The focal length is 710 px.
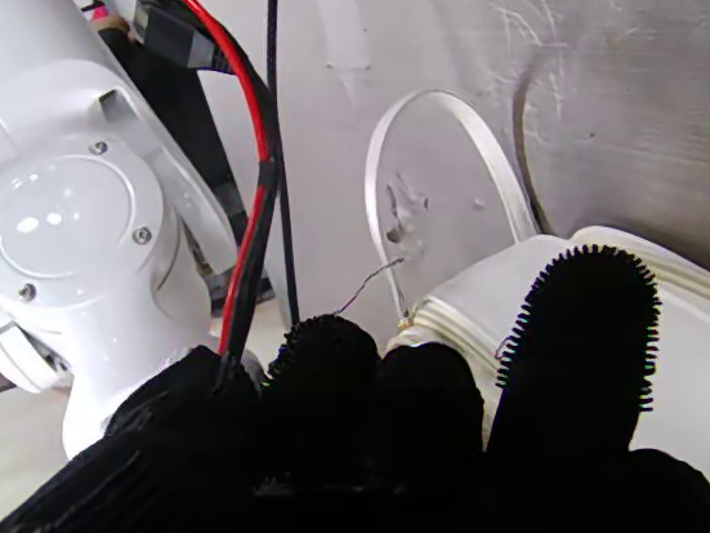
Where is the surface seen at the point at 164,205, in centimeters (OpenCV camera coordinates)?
(-6.9, -2.1, 25.2)

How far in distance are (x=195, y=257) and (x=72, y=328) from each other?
0.054 meters

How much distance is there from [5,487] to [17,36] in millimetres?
777

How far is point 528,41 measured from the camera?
0.299 meters

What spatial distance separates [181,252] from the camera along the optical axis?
0.260m

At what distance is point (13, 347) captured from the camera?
25.7cm

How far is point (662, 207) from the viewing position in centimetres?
26.6

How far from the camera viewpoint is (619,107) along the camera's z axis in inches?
10.53

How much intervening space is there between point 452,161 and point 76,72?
0.638 feet

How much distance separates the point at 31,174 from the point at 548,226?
0.724 ft

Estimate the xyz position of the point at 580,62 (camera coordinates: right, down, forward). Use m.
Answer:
(0.080, -0.073, 0.277)

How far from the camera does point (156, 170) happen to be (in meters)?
0.271

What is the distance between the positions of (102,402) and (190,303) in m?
0.047

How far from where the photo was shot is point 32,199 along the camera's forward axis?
248 mm

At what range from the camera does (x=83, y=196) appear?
249mm

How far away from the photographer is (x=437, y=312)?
0.292 metres

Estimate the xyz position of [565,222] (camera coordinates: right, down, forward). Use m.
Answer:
(0.090, -0.018, 0.323)

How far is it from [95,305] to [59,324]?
15 mm
